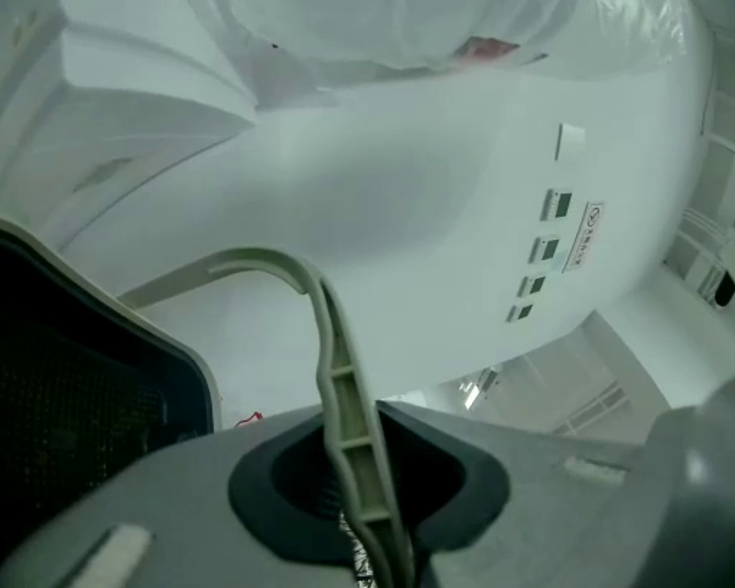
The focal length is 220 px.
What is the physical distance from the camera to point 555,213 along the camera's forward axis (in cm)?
43.0

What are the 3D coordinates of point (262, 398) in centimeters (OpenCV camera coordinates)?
(-37.6, 37.6, 69.1)

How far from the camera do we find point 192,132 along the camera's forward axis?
0.459 ft

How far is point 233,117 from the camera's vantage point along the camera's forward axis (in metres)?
0.15

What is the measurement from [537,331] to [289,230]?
1009mm

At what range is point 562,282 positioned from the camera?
0.62 meters

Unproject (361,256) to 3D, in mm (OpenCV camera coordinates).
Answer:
(-11, -74, 422)

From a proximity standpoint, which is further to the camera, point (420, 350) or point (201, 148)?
point (420, 350)

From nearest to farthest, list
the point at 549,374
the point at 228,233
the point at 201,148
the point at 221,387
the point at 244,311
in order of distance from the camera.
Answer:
1. the point at 201,148
2. the point at 228,233
3. the point at 244,311
4. the point at 221,387
5. the point at 549,374

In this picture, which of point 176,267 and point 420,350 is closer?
point 176,267

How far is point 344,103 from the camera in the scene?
0.819 feet

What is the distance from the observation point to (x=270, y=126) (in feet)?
0.81

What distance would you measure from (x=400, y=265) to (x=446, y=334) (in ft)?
1.07

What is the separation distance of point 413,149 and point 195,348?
681mm

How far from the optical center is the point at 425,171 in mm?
338

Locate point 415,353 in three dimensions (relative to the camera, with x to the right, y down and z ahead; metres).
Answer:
(0.155, 0.192, 0.686)

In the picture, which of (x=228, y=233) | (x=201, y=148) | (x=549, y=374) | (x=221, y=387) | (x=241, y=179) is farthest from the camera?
(x=549, y=374)

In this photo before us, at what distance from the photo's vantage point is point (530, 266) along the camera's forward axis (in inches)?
20.98

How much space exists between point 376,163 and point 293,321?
1.230 feet

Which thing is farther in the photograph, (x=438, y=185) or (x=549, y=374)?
(x=549, y=374)

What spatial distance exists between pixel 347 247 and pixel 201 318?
0.38m

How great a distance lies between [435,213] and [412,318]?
0.28 m

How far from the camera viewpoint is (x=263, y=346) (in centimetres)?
52.5
